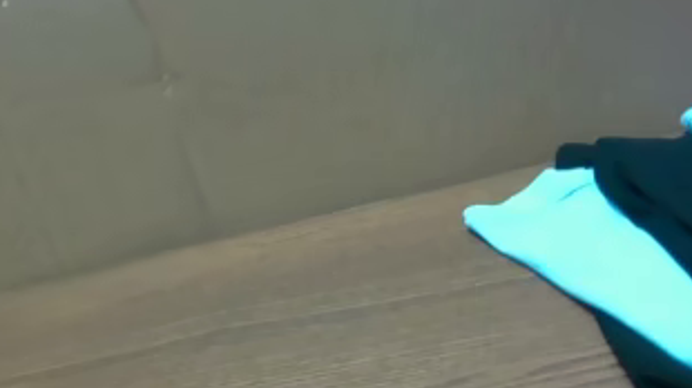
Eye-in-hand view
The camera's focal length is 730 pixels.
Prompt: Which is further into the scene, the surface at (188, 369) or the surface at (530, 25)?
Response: The surface at (530, 25), by depth.

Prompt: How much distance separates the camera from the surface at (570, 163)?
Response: Around 59 centimetres.

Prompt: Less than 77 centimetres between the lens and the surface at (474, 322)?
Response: yes

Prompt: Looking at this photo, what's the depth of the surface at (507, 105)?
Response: Estimated at 64 centimetres.

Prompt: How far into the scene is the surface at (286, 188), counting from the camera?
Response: About 64 centimetres.

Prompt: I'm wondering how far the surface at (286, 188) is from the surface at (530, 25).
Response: Around 23 centimetres.

